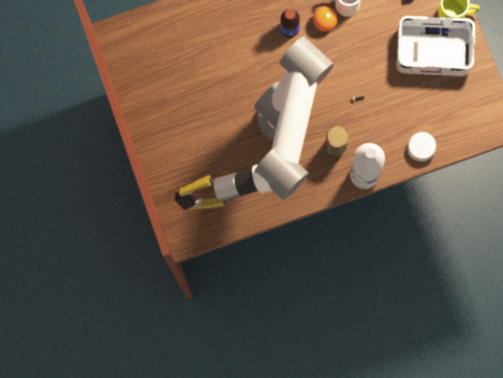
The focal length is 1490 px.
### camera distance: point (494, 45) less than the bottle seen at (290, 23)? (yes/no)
No.

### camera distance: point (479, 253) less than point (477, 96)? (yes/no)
No.

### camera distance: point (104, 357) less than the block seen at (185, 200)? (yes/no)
No.

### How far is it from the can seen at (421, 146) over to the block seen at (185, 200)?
Best guess: 2.4 ft.

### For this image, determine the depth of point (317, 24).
14.7 ft, roughly.

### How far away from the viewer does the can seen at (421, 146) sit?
Depth: 14.5 ft.

